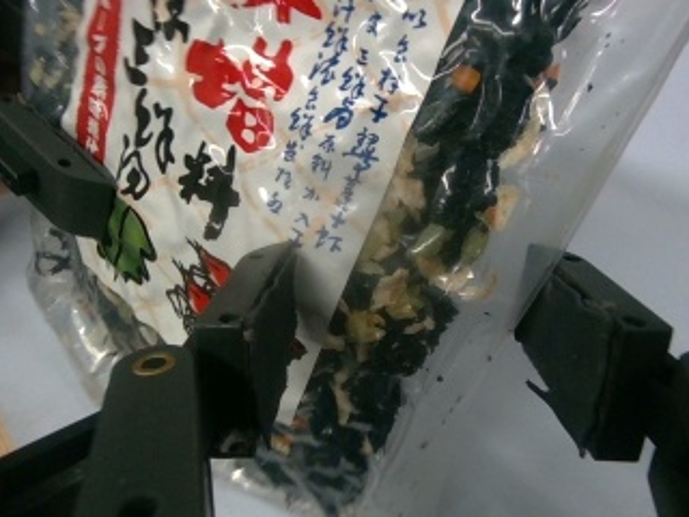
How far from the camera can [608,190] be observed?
208 millimetres

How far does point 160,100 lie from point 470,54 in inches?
2.95

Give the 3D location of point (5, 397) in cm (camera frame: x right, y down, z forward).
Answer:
(-15.2, 6.2, 21.4)

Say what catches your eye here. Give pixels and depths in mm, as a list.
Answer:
- bag (336, 216): 111 mm

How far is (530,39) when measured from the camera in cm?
9.0

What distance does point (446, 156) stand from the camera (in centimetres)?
9.9

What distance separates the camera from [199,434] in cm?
5.4

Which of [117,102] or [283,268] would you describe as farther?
[117,102]

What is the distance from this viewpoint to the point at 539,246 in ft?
0.27

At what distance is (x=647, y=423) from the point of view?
0.07 meters

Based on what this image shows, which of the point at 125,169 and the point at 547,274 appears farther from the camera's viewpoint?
the point at 125,169

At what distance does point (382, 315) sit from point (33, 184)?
0.10 m

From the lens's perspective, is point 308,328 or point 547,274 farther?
point 308,328

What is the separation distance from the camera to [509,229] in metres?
0.09

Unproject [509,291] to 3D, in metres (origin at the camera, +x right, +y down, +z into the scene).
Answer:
(0.030, 0.006, 0.085)

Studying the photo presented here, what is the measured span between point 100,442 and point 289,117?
81mm

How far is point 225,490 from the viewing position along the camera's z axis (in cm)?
16.8
